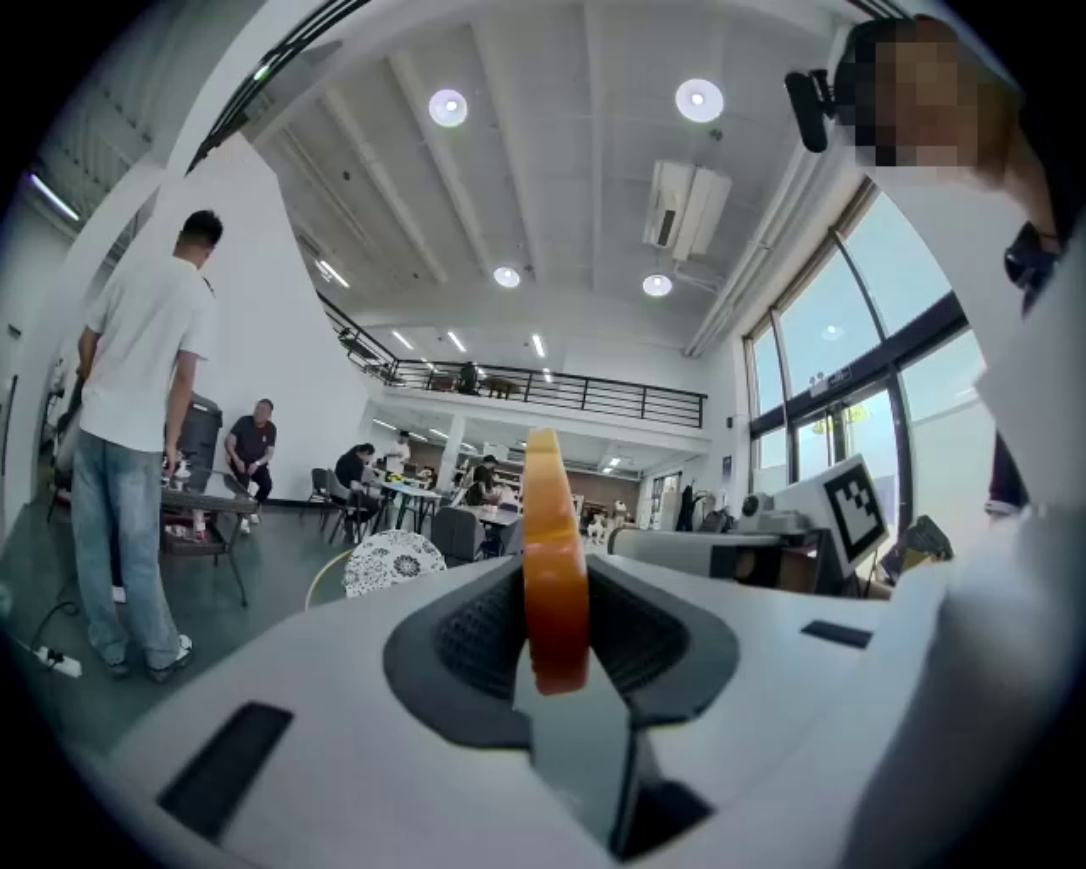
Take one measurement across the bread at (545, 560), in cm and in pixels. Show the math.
Physical size ≈ 2.2 cm
Edge pixels: (522, 562), (585, 559)
Apparent size = sqrt((585 - 522)^2 + (562 - 559)^2) = 63 px
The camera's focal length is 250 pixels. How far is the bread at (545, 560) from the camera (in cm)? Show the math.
Distance from the camera = focal length * physical size / apparent size = 250 * 2.2 / 63 = 8.7 cm
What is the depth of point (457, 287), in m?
5.814
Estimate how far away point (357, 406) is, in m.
3.670
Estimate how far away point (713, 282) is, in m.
3.900
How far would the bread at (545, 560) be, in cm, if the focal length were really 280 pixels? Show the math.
Distance from the camera = focal length * physical size / apparent size = 280 * 2.2 / 63 = 9.8 cm
